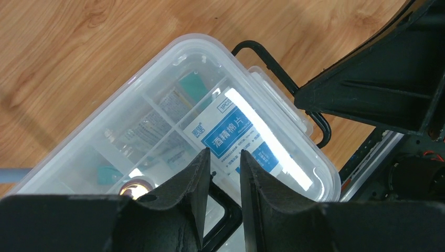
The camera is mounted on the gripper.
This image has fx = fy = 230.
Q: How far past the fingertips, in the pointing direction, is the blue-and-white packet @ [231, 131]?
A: Around 2.5 cm forward.
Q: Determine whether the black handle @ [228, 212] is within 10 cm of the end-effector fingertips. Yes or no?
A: Yes.
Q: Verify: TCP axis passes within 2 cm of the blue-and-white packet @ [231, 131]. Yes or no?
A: Yes.
